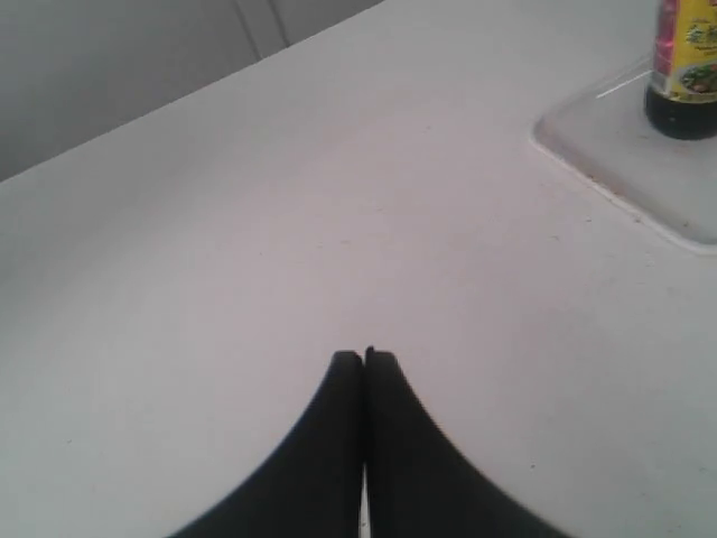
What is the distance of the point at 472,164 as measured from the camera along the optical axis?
47.6 cm

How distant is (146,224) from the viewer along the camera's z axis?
1.692 feet

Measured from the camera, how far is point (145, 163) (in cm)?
58.6

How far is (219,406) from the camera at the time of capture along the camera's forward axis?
0.365m

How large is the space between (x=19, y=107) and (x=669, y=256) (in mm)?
963

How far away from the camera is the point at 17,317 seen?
0.466 m

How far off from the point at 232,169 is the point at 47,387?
0.248 m

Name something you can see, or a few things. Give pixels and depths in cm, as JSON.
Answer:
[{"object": "tray", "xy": [627, 147], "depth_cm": 44.3}]

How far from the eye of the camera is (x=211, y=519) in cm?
6.2

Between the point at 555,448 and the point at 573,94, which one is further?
the point at 573,94

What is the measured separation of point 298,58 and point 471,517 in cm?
66.5

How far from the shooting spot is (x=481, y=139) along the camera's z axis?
49.7 centimetres

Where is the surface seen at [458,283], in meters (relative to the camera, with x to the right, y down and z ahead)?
(0.073, 0.028, 0.392)

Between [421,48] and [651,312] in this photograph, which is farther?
[421,48]

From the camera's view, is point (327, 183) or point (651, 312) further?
point (327, 183)

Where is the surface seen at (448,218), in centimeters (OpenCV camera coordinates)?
(7.3, -2.1, 43.8)

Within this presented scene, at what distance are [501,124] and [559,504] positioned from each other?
329mm

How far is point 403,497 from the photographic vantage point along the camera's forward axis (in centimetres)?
6.7
